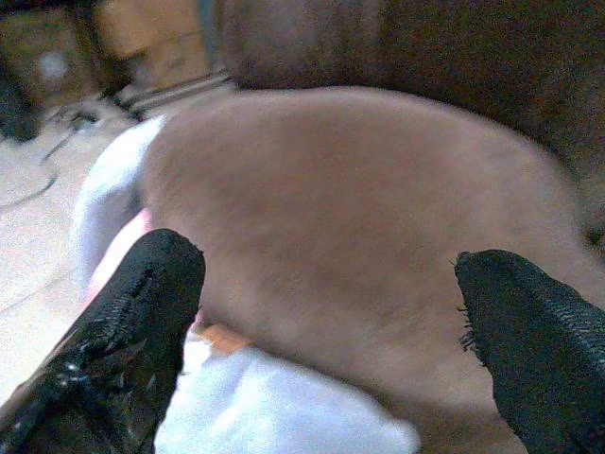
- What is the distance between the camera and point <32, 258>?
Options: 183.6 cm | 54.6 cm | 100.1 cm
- 100.1 cm
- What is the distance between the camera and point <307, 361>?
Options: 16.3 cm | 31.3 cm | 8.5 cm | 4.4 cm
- 31.3 cm
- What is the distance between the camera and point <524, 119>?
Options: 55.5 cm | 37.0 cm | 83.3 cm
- 55.5 cm
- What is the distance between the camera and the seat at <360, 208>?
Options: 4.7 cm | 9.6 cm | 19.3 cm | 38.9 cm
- 38.9 cm
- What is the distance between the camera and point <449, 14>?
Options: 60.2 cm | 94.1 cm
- 60.2 cm
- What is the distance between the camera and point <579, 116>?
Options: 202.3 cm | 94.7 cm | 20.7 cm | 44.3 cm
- 44.3 cm
